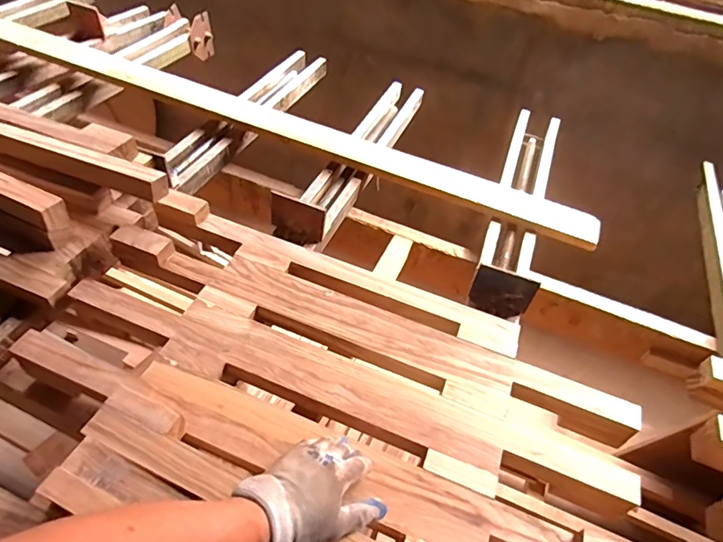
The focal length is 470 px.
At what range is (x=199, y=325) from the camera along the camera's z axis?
78.7 cm

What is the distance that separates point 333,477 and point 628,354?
2.882 feet

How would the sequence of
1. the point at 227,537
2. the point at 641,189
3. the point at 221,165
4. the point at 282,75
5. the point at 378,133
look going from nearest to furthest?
the point at 227,537 → the point at 221,165 → the point at 378,133 → the point at 282,75 → the point at 641,189

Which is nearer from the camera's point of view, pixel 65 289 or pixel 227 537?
pixel 227 537

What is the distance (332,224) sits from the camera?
1084mm

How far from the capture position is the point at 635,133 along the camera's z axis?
1737 millimetres

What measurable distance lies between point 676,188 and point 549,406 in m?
1.446

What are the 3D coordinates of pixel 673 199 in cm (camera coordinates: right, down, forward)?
(120.3, -27.6, 179.3)

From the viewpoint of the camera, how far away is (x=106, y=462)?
57.7cm

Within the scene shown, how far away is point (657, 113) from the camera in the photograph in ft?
5.425

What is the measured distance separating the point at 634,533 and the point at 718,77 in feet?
4.678

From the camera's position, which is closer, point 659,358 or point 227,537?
point 227,537

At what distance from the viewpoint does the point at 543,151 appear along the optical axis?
1389 mm

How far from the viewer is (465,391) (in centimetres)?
74.2

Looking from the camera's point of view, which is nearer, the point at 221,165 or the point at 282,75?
the point at 221,165

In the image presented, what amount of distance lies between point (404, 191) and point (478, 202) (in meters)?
1.081

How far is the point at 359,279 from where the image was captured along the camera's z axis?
0.883m

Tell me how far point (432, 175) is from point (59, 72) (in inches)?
48.96

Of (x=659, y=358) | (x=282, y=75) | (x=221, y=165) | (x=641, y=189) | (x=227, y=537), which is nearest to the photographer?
(x=227, y=537)

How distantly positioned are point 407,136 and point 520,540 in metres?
1.683

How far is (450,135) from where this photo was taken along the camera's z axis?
1.962m

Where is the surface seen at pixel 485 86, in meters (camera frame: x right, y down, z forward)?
(0.464, -0.692, 1.753)

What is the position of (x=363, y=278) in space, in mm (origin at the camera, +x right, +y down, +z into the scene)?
(3, 15, 883)
